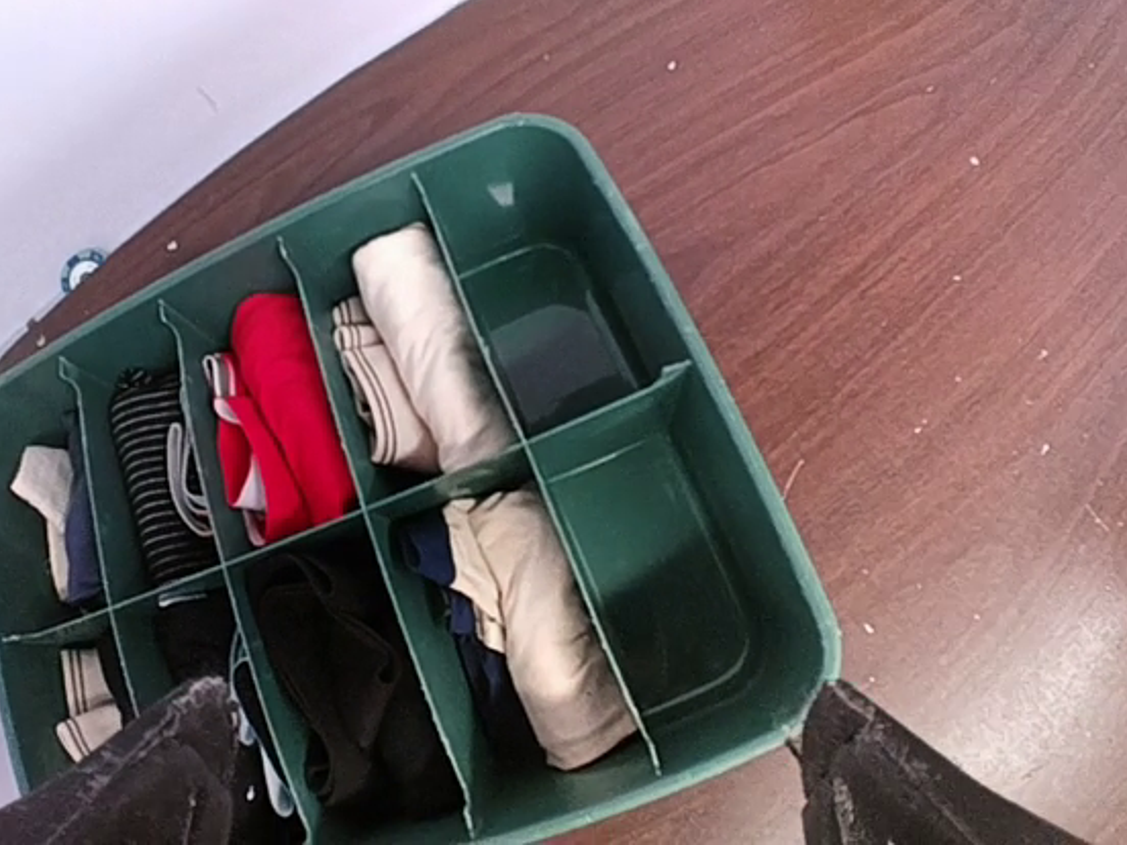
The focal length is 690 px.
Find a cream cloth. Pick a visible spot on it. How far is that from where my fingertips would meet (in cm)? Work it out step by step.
Where the fingertips would meet: pixel (515, 732), depth ~ 9.3 cm
Cream cloth: pixel (401, 274), depth ~ 26.5 cm
Ahead = object depth - fingertip depth = 26.5 - 9.3 = 17.2 cm
Right of the fingertips ~ -4.3 cm
Down from the fingertips ~ -9.3 cm
Total distance = sqrt(ahead**2 + right**2 + down**2) = sqrt(17.2**2 + (-4.3)**2 + (-9.3)**2) = 20.0 cm
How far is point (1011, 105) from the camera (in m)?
0.312
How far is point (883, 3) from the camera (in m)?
0.351
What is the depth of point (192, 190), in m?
0.389
